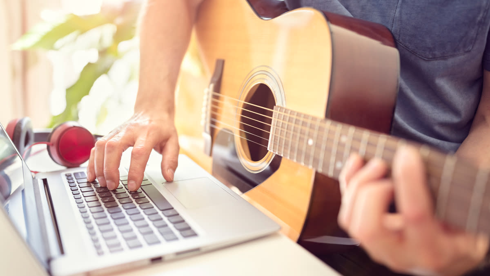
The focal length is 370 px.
Input: Tell me the distance from the viewpoint to the headphone at (56, 139).
Output: 69.8 cm
Input: For pixel (392, 225) and pixel (381, 118), which is farther from the camera?
Output: pixel (381, 118)
Input: Compute the depth of the laptop keyboard at (125, 214) in camera coordinates.
Output: 47.5 cm
Input: For this image, determine the depth of the laptop key at (157, 197).
Output: 53.3 cm
Input: What's the range from the camera to pixel (337, 135)?
Output: 42.1 cm
Input: Range to pixel (332, 137)?
Output: 42.9 cm
